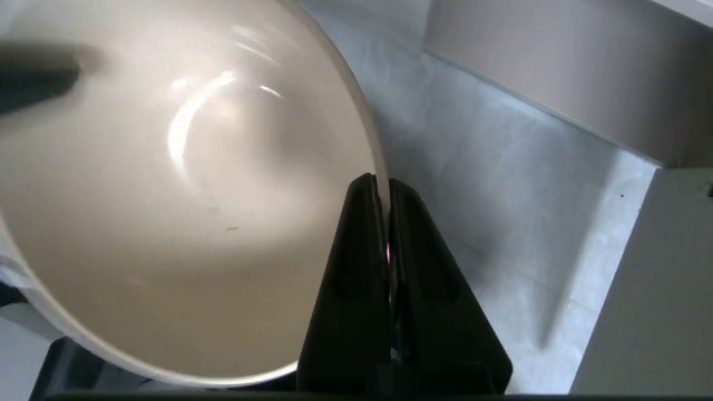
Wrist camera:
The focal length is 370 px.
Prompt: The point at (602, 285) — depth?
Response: 63.6 centimetres

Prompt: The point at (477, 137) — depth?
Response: 64.1 centimetres

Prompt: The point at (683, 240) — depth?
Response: 45.7 centimetres

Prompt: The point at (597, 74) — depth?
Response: 49.9 centimetres

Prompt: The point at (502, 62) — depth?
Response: 51.3 centimetres

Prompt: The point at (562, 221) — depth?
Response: 63.5 centimetres

